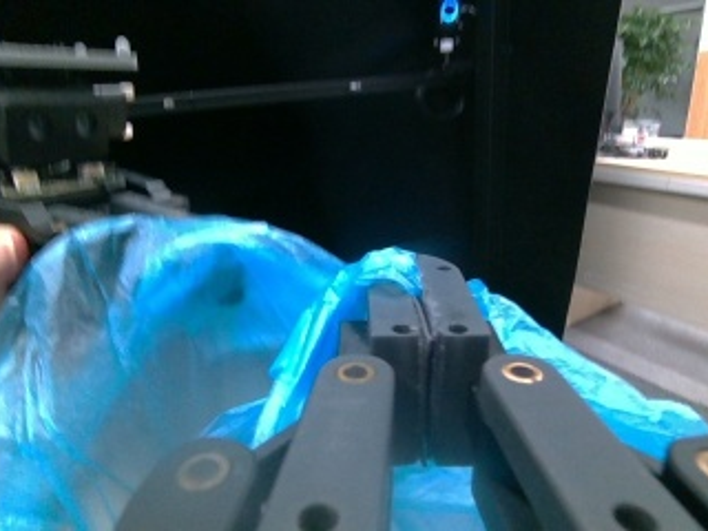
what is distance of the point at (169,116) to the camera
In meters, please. Its depth is about 1.19 metres.
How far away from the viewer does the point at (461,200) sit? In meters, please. Roughly 1.79 metres.
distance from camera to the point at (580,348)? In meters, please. It's 1.86 metres away.
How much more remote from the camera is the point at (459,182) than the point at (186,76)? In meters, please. It's 0.57 metres deeper.
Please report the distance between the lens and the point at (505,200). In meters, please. 1.59 metres.
